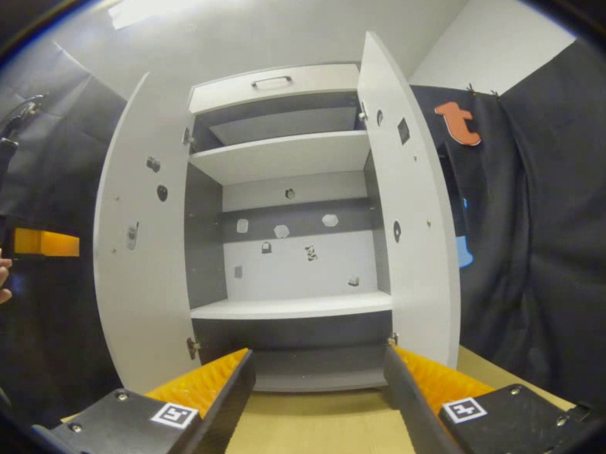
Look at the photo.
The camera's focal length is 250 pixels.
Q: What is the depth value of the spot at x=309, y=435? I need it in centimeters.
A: around 35.8 cm
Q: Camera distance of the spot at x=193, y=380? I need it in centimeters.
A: around 9.2 cm
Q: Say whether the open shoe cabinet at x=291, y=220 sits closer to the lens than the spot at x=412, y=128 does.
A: no
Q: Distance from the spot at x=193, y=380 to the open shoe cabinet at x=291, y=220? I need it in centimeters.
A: around 78.1 cm
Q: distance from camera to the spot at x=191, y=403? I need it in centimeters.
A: around 7.2 cm
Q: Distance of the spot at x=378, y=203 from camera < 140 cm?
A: yes
